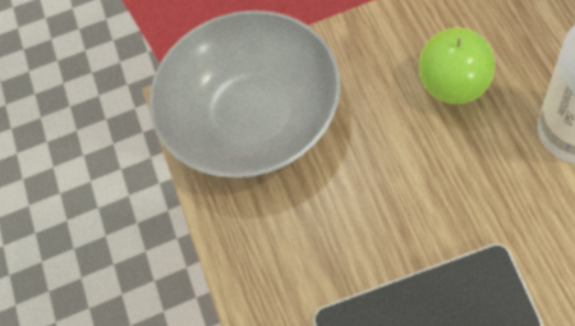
Q: Say the depth of the bowl @ column 244, row 93.
A: 63.5 cm, roughly.
Q: How far is the spot at column 224, row 128 from the bowl @ column 244, row 93?
A: Approximately 3.7 cm.
Q: Tell me if the spot at column 58, row 210 is nearer to the camera than 79 cm.
A: No.
Q: How far into the scene is the spot at column 224, row 128, counting from the camera?
A: Maybe 62.4 cm.
Q: Which has the larger depth value, the spot at column 47, row 115 or the spot at column 387, row 297?
A: The spot at column 47, row 115 is farther.
Q: Give me the depth of the spot at column 455, row 70.
A: It's about 55.4 cm away.
Q: In terms of depth, which comes first from the camera: the spot at column 217, row 111 or the spot at column 318, row 5?
A: It's the spot at column 217, row 111.
